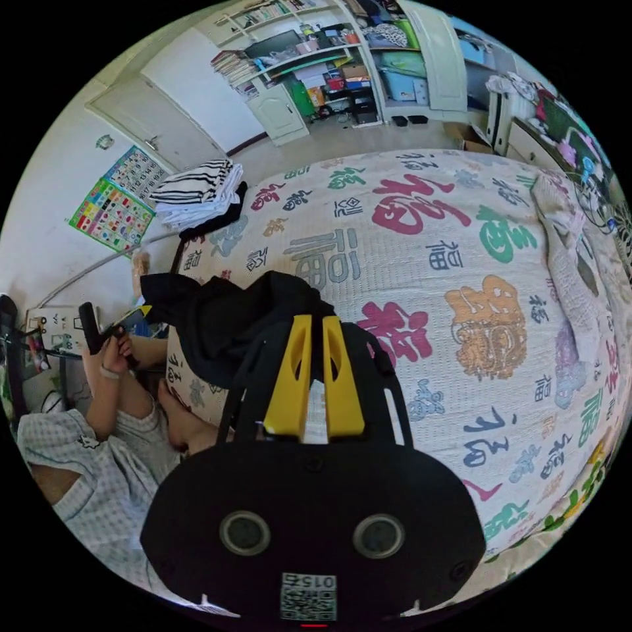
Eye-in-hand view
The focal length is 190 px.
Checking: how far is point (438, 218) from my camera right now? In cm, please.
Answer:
28.1
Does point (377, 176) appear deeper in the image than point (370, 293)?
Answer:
Yep
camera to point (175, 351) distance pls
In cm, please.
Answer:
47.7
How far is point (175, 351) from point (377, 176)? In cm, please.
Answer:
74.4
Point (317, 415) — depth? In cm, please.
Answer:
28.4
